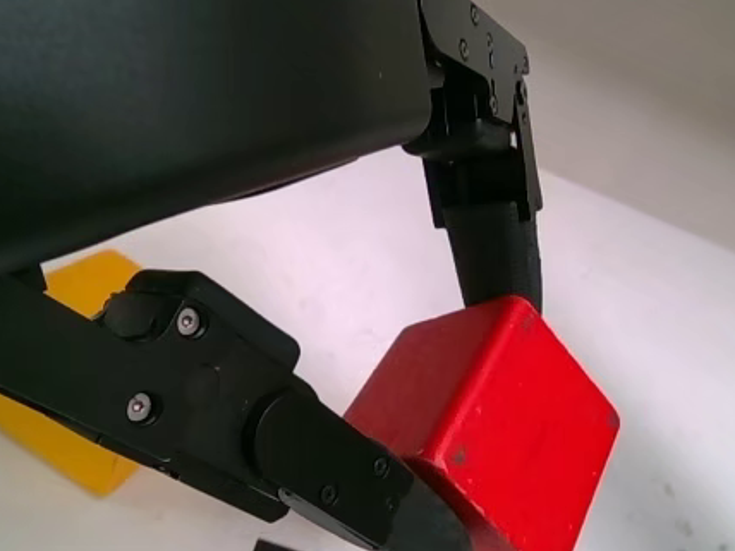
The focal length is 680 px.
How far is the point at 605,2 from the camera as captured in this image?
48.7cm

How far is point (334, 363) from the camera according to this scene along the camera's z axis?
293 millimetres

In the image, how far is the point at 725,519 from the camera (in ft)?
1.108

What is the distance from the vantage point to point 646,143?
56.4 centimetres

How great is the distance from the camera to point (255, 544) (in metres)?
0.208

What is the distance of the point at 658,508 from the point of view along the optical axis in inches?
12.58
